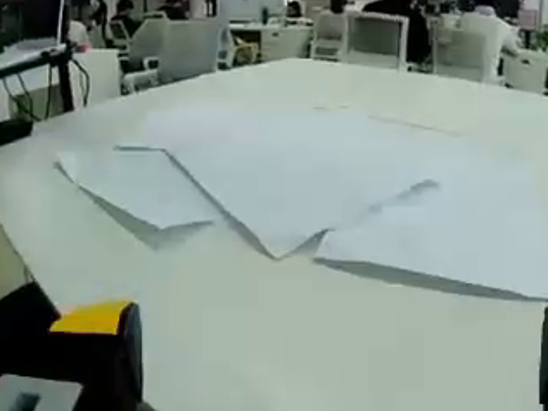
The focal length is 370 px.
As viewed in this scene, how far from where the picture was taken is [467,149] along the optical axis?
0.478 metres

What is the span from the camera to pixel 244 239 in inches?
12.50

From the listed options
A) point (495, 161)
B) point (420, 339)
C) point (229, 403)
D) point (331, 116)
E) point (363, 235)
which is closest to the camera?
point (229, 403)

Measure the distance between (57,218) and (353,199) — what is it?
0.315 meters

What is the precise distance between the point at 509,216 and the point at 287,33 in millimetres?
3771

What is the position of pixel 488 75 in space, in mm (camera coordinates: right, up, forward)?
(1494, 894, 2115)

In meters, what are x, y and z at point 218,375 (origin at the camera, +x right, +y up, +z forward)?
(-0.036, -0.100, 0.196)

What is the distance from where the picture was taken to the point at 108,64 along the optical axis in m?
2.039

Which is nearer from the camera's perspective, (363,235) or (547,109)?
(363,235)

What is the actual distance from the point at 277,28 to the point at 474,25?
216.1 centimetres

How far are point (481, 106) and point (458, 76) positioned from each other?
73.64 inches

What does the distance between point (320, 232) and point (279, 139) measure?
0.787 ft

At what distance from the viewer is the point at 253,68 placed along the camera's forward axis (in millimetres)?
1122

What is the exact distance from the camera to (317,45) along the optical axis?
3.648m

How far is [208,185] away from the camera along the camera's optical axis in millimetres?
394

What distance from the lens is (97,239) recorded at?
31.4 cm

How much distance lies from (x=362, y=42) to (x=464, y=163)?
2.131 meters

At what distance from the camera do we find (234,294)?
0.257m

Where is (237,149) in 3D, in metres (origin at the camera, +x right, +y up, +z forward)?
(-0.050, 0.075, 0.491)

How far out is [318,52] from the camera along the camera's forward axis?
366.7cm

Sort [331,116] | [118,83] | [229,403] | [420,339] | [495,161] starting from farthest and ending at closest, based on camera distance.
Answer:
[118,83], [331,116], [495,161], [420,339], [229,403]

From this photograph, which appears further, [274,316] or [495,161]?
[495,161]

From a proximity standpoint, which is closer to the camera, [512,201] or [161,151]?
[512,201]
